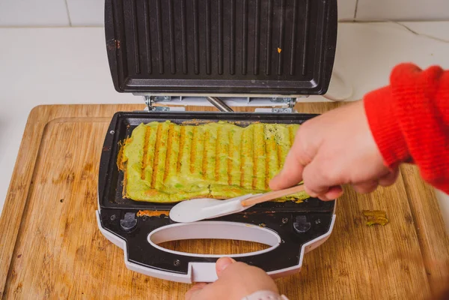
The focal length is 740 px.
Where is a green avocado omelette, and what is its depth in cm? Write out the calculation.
Pixel: (203, 160)
Endpoints: (119, 167), (286, 152)
Apparent span = sqrt((286 - 119)^2 + (167 - 152)^2) = 168 px
Real span ≈ 19.1 cm
Distance from the camera = focal length * real span / apparent span = 740 * 19.1 / 168 = 84.1 cm
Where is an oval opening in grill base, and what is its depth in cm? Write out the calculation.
Pixel: (215, 238)
Endpoints: (149, 238), (280, 239)
Apparent span = sqrt((280 - 149)^2 + (239 - 238)^2) = 131 px
Real span ≈ 14.4 cm
Distance from the camera = focal length * real span / apparent span = 740 * 14.4 / 131 = 81.3 cm
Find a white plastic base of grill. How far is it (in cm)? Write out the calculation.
Pixel: (211, 233)
Endpoints: (112, 242), (328, 238)
Apparent span = sqrt((328 - 112)^2 + (242 - 238)^2) = 216 px
Real span ≈ 23.1 cm
Distance from the camera = focal length * real span / apparent span = 740 * 23.1 / 216 = 79.1 cm
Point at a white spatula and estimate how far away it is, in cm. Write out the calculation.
Pixel: (224, 205)
Endpoints: (170, 216), (303, 189)
Apparent span = sqrt((303 - 170)^2 + (216 - 189)^2) = 136 px
Real span ≈ 14.2 cm
Distance from the camera = focal length * real span / apparent span = 740 * 14.2 / 136 = 77.3 cm
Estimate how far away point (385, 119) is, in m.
0.576
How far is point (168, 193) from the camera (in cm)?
80.3
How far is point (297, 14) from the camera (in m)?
0.835
